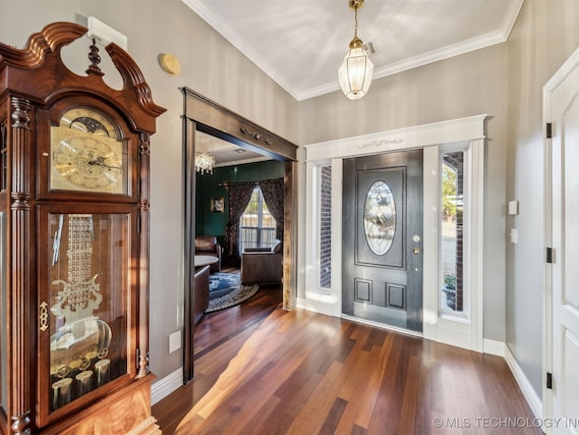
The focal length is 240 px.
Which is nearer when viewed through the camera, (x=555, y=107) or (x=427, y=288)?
(x=555, y=107)

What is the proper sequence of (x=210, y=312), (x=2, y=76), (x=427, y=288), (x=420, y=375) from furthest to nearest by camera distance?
(x=210, y=312), (x=427, y=288), (x=420, y=375), (x=2, y=76)

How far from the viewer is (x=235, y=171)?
6.97 meters

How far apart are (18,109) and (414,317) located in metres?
3.40

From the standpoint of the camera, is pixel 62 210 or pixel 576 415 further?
pixel 576 415

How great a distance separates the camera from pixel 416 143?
2674 millimetres

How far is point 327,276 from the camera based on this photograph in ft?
11.3

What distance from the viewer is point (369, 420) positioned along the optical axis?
1559 mm

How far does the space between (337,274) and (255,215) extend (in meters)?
3.98

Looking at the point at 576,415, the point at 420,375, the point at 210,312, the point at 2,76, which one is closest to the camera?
the point at 2,76

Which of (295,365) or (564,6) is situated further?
(295,365)

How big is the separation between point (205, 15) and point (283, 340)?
3216 mm

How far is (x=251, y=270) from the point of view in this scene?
14.9 ft

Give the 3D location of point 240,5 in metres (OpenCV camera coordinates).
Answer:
(-0.42, -1.84, 2.08)

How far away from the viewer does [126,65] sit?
1.21 metres

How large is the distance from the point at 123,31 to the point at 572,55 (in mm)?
2661

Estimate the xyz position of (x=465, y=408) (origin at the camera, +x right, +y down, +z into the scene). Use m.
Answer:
(1.24, 1.33, 1.65)

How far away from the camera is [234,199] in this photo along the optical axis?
690 centimetres

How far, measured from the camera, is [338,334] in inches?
107

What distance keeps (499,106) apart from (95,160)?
10.9 feet

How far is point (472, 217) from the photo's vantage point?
2395 millimetres

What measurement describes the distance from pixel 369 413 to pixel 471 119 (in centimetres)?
276

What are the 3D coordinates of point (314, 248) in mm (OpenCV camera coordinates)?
(374, 443, 3441)
